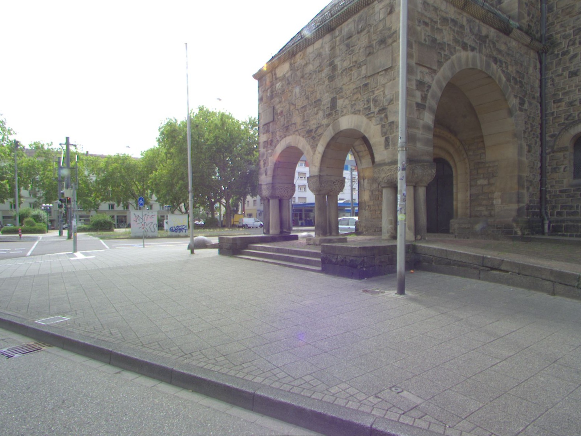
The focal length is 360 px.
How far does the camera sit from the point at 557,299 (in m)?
5.59

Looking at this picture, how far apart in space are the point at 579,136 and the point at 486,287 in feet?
28.5

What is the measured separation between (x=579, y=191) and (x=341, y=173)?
7556 millimetres

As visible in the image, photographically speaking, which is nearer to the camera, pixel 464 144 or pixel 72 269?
pixel 72 269

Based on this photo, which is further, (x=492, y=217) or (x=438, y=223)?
(x=438, y=223)

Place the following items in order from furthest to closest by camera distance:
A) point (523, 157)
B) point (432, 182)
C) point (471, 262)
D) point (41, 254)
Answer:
point (41, 254)
point (523, 157)
point (432, 182)
point (471, 262)

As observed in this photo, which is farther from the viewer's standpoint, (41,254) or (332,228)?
(41,254)

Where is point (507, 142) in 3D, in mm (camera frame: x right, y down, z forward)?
(6934, -2309, 11551)

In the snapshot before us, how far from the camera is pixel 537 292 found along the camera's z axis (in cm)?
598

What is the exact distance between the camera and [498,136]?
38.5 ft

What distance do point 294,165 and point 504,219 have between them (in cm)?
732

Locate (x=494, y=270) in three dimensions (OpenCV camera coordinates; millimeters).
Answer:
(3819, 945, 6746)

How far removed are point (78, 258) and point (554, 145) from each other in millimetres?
17772

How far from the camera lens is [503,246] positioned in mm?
10121

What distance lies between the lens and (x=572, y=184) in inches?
462

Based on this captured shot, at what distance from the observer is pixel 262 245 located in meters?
12.0

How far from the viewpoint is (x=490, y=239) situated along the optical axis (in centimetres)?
1197

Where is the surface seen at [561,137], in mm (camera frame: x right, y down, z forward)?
(8852, -2528, 11843)

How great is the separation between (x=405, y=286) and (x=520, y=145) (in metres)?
8.20

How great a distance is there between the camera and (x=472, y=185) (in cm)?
1256

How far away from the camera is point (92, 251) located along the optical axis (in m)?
18.0

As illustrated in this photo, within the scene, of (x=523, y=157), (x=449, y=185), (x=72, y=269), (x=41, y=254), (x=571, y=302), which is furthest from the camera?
(x=41, y=254)

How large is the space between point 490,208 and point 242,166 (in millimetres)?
46763
